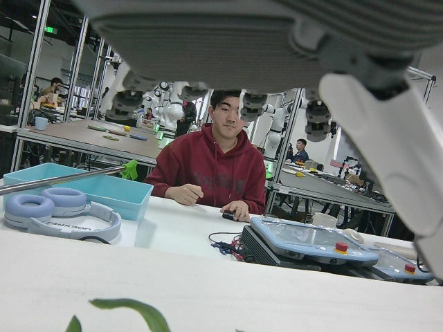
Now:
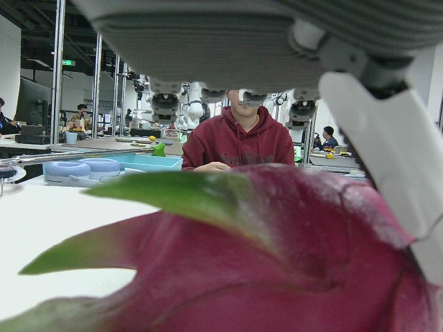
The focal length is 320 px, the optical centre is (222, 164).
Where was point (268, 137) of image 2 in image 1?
[244, 162]
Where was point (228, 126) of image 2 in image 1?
[206, 144]
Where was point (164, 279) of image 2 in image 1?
out of view
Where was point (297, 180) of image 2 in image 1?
out of view
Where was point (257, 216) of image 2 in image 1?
out of view
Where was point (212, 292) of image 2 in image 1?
out of view
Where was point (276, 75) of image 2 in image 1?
on the gripper
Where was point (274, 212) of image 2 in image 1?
out of view
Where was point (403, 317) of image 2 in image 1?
out of view
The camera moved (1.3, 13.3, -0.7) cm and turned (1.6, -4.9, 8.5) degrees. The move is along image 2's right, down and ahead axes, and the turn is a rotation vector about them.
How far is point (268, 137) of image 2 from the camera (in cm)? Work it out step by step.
Match in image 1: (244, 162)
Lens distortion: small
Corrected for the turn = (244, 162) rotated by (-1.6, 4.9, -8.5) degrees = (272, 166)
Shift in y = 166 - 137 = 29 px
Pixels from centre = 166 - 164 = 2 px
Depth = (focal length × move down - pixels from centre × move ahead) / shift = (320 × 13.3 - 2 × (-0.7)) / 29 = (4256 - (-1.4)) / 29 = 4257.4 / 29 = 146.8 cm
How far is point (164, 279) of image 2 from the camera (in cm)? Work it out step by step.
Match in image 1: out of view, so can't triangulate
Depth ≈ 9.5 cm
